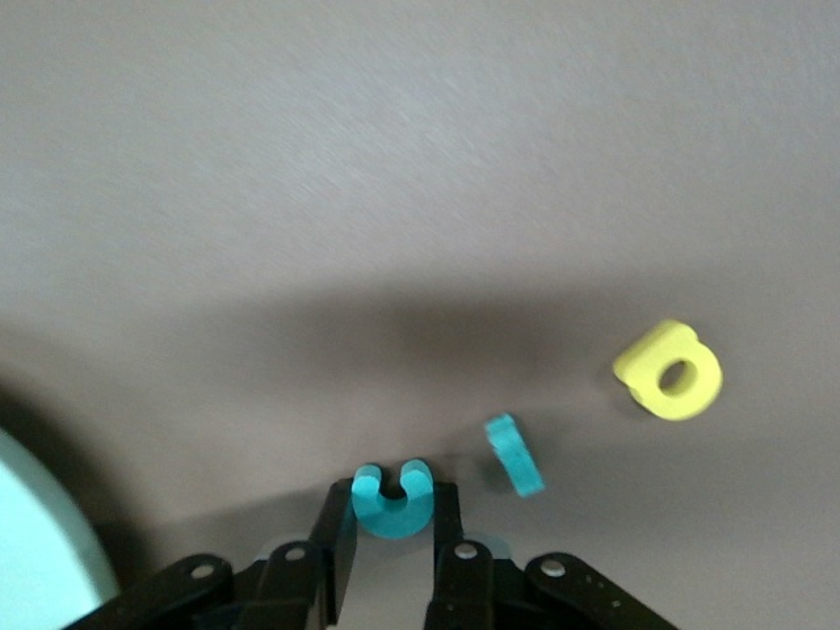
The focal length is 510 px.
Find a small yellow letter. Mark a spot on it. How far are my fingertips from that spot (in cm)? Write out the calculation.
Where the fingertips would meet: at (392, 513), depth ≈ 16.4 cm
Small yellow letter: at (672, 344), depth ≈ 14.5 cm
Ahead = object depth - fingertip depth = 14.5 - 16.4 = -1.9 cm
Right of the fingertips ≈ 8.2 cm
Down from the fingertips ≈ -5.5 cm
Straight-line distance = √(ahead² + right² + down²) = √((-1.9)² + 8.2² + (-5.5)²) = 10.1 cm
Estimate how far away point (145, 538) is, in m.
0.160
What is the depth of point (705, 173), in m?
0.143
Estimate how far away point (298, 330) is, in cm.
15.0
